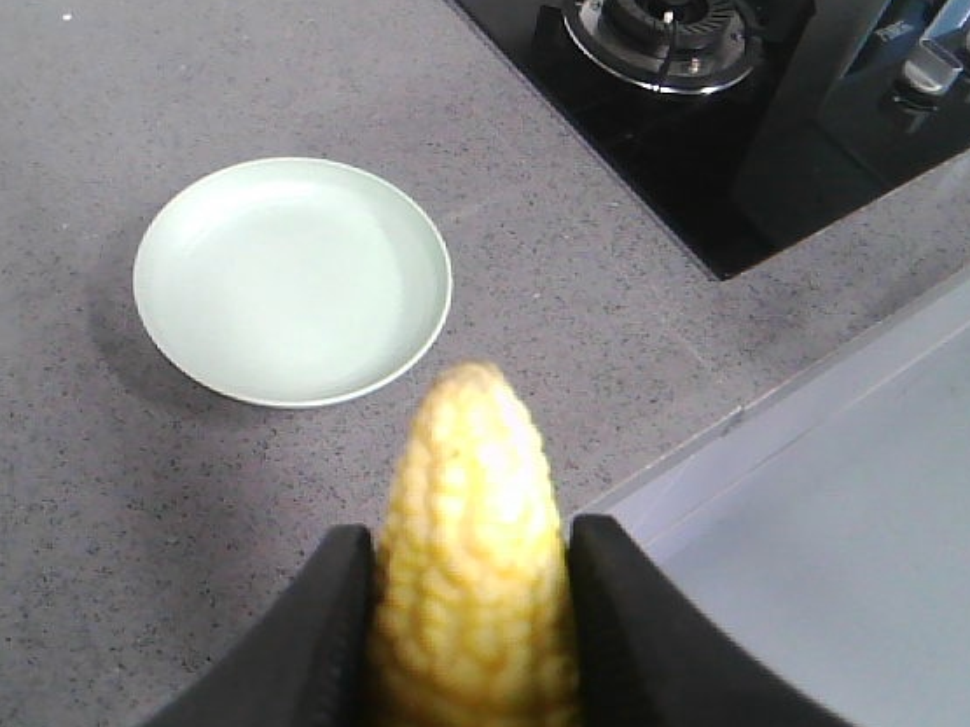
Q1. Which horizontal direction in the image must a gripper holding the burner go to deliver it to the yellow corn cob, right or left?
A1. left

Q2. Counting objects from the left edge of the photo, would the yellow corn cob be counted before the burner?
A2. yes

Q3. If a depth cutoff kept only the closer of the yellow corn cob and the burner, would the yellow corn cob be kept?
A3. yes

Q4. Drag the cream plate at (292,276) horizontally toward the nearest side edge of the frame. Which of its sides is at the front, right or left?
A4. left

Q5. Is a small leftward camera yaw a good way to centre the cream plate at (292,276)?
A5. yes

